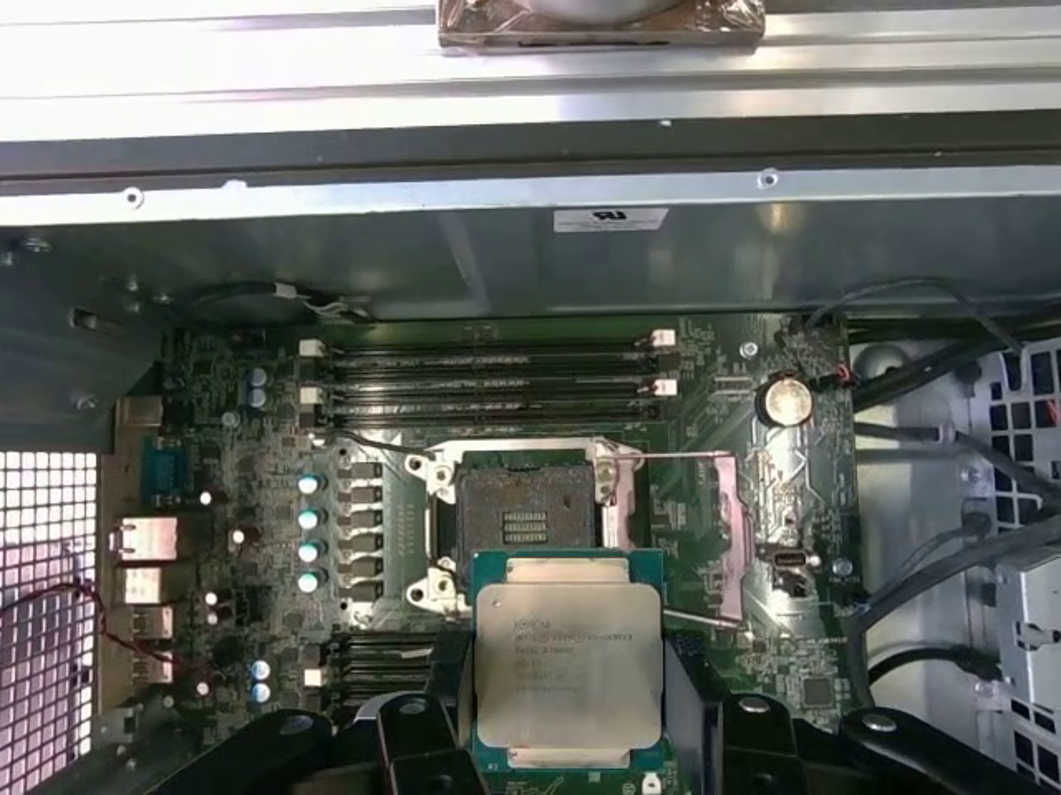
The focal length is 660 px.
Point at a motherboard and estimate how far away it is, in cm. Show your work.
Location: (337, 471)
Endpoints: (123, 535), (856, 519)
Apparent size = sqrt((856 - 123)**2 + (535 - 519)**2) = 733 px
Physical size ~ 29.8 cm
Distance = focal length * physical size / apparent size = 660 * 29.8 / 733 = 26.8 cm
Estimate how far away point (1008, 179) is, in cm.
13.9
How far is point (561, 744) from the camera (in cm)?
15.2
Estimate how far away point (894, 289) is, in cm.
26.1
